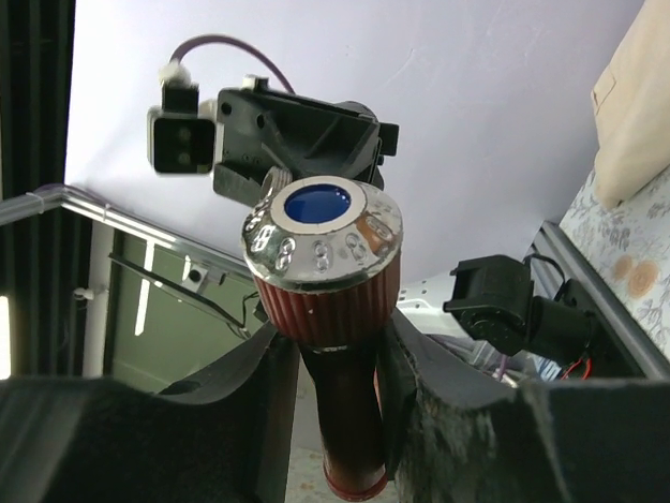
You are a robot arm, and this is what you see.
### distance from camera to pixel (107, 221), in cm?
Roughly 86.4cm from the viewpoint.

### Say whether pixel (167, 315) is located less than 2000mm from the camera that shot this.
Nope.

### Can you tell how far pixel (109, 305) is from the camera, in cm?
Around 280.7cm.

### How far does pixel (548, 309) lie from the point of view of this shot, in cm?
The depth is 42.8cm.

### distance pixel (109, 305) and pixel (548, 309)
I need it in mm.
Around 2955mm.

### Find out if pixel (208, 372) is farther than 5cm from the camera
Yep.

